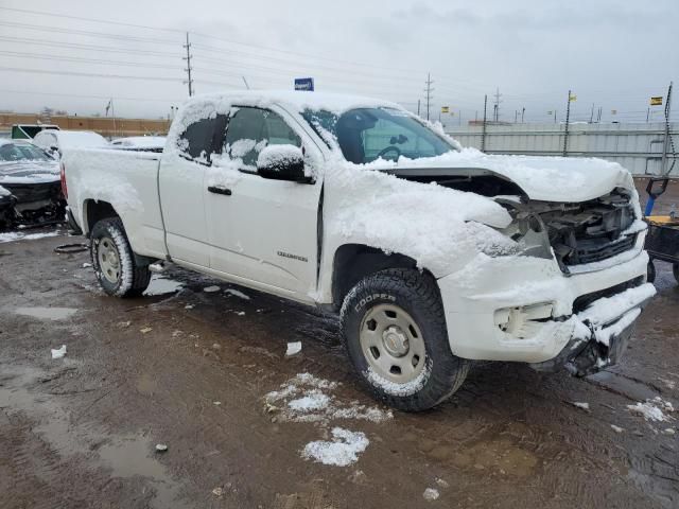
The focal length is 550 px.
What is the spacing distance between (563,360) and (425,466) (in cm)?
95

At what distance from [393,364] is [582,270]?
1.24 meters

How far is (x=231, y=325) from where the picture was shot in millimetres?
4996

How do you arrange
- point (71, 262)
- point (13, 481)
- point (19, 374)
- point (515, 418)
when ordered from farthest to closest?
1. point (71, 262)
2. point (19, 374)
3. point (515, 418)
4. point (13, 481)

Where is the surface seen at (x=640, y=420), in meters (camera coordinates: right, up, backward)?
(1.82, -1.01, -3.32)

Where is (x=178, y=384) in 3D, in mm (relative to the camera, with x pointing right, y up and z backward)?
(-1130, -913, -3844)

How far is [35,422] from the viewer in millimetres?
3367

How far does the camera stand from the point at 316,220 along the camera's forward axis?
3.65 m

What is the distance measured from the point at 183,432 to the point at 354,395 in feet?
3.65

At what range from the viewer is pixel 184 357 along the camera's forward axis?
169 inches

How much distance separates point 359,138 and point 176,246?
200cm

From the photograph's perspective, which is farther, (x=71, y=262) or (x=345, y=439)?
(x=71, y=262)

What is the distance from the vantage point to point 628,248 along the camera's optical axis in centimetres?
361

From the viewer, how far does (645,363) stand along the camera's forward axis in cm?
412

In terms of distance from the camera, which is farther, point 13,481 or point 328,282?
point 328,282

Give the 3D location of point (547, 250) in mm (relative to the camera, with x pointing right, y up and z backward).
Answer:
(1145, 20, -3004)

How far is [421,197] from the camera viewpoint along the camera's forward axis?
10.4 ft

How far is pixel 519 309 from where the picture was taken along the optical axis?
2.90m

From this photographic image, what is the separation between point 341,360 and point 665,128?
14306mm

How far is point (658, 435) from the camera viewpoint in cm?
316

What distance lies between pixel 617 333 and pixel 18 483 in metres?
3.30

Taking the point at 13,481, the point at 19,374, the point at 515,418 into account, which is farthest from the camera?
the point at 19,374
